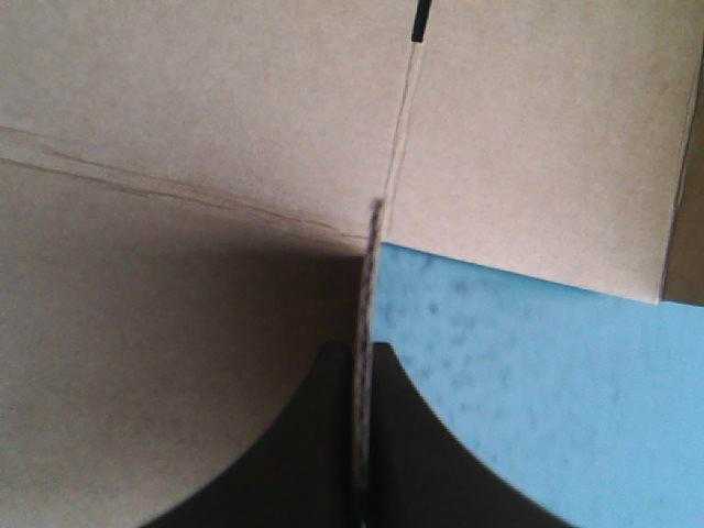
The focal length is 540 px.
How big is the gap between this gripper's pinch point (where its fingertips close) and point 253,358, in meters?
0.041

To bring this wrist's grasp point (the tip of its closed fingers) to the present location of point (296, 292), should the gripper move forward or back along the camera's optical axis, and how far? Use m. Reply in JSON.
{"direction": "forward", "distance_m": 0.034}

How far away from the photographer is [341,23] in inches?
6.25

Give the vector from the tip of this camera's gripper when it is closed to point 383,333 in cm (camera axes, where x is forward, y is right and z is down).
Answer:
(4.5, 0.9, -0.3)

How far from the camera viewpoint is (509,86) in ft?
0.589

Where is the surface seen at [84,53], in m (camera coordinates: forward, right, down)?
(0.136, -0.066, -0.046)

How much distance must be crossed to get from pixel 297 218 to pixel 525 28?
0.328ft

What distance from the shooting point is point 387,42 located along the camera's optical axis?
0.538 ft

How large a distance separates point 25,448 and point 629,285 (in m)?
0.195

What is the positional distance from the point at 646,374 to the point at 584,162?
3.27 inches

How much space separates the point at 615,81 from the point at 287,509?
18.8cm

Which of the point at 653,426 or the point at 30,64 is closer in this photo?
the point at 30,64

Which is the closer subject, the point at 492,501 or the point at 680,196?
the point at 492,501

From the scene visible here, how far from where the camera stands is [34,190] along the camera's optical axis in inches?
5.24

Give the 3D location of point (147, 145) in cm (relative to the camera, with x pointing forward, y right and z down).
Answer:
(14.2, -5.3, -2.4)

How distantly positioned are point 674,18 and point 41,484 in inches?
9.92

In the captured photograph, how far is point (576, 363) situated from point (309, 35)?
0.141 meters

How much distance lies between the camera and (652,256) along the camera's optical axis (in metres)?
0.202

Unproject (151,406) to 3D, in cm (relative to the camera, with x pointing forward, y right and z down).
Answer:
(14.3, -5.2, 4.4)

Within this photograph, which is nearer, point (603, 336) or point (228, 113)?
point (228, 113)

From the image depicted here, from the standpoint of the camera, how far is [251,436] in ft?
0.501

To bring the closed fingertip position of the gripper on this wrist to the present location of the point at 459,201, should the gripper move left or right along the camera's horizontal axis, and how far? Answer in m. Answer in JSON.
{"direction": "right", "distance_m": 0.033}

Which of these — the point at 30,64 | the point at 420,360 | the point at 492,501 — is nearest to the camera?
the point at 492,501

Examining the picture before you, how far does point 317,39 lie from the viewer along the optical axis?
0.513 ft

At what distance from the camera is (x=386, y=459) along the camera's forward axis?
0.075m

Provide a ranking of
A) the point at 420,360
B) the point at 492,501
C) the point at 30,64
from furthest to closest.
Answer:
the point at 420,360, the point at 30,64, the point at 492,501

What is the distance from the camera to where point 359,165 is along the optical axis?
16.2cm
